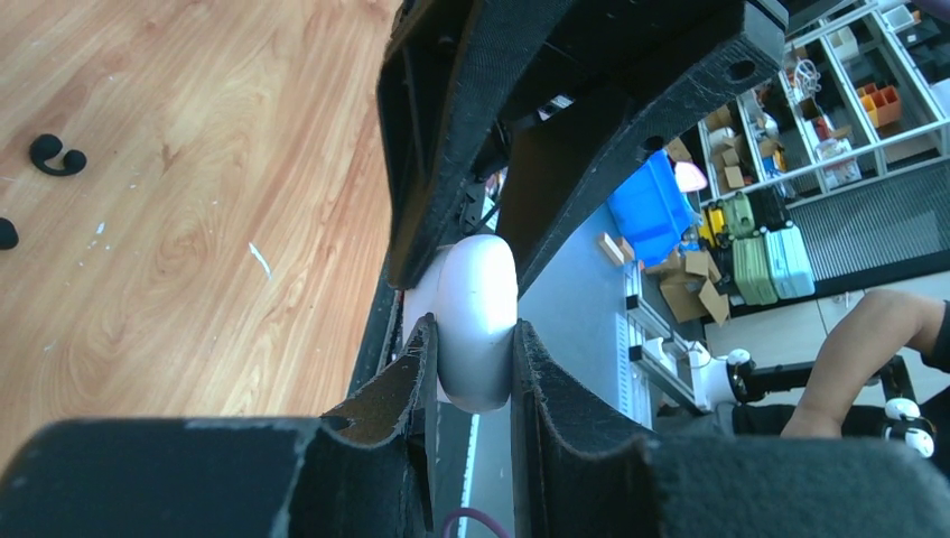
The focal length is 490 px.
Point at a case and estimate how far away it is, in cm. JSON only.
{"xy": [790, 263], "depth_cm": 371.0}
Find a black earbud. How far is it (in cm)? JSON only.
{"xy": [47, 146], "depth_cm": 29.3}
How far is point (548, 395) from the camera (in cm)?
9.4
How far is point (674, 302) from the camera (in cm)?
364.4
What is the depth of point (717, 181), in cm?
443.2
